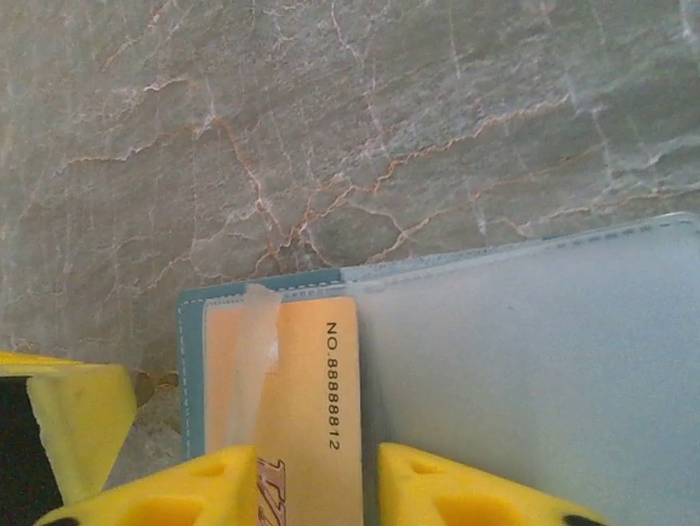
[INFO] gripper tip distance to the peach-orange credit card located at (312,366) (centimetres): 2
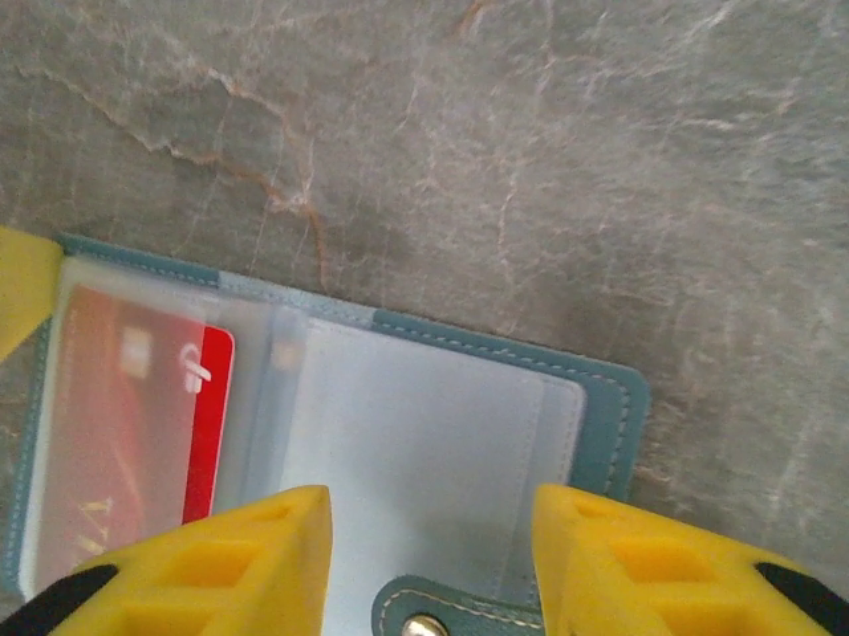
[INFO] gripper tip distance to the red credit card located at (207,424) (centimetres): 7
